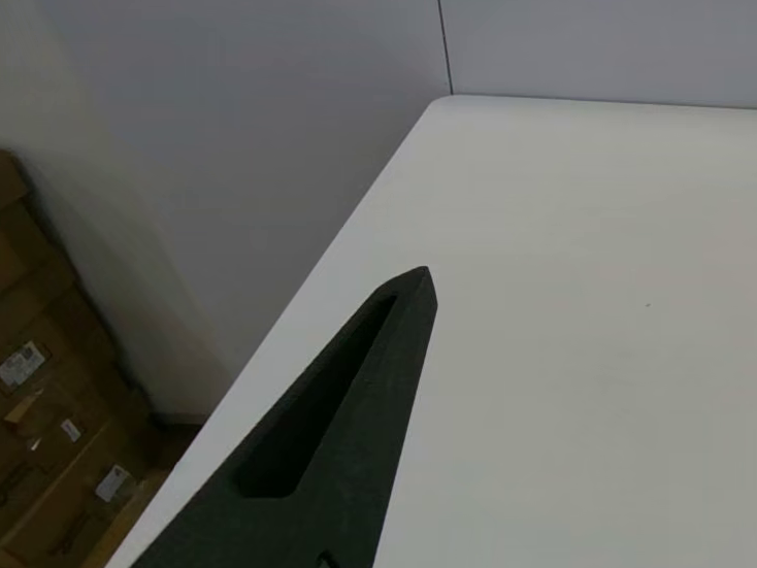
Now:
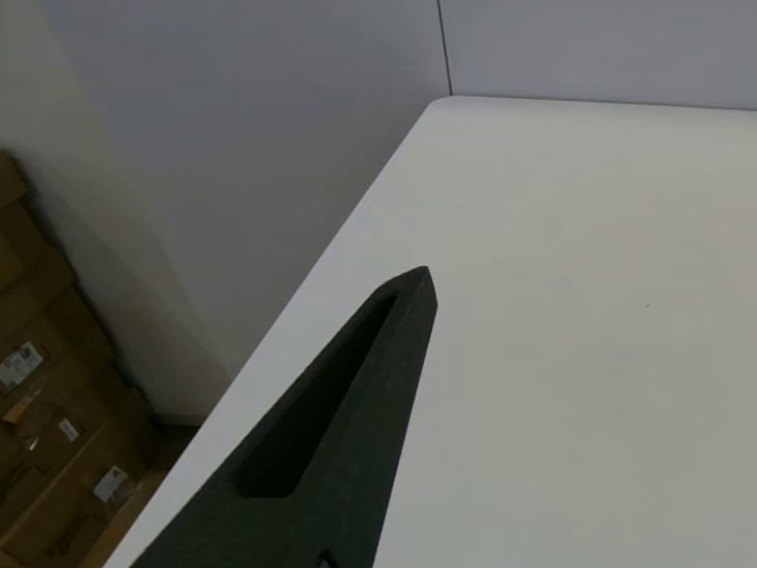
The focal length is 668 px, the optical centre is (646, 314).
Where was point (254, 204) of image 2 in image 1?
[255, 204]
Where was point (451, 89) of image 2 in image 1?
[452, 87]
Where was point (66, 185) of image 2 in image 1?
[68, 184]
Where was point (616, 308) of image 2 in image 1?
[617, 308]
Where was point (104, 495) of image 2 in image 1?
[106, 494]
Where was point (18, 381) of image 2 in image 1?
[19, 382]
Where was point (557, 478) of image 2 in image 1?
[558, 479]
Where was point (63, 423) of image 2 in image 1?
[65, 423]
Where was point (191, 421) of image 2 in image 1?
[193, 420]
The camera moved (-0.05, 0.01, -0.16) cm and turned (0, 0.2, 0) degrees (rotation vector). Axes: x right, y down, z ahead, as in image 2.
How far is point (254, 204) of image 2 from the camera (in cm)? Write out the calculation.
In image 1: (255, 204)
Lens distortion: small
With the camera's turn undone = (255, 204) rotated by (0, -0.2, 0) degrees = (252, 204)
Disparity in x = 252 - 254 = -2 px, too small to triangulate
Depth by eye: about 80.4 cm
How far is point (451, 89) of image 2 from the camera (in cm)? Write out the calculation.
In image 1: (452, 87)
Lens distortion: small
With the camera's turn undone = (452, 87) rotated by (0, -0.2, 0) degrees = (449, 87)
Disparity in x = 449 - 451 = -2 px, too small to triangulate
Depth by eye: about 70.8 cm
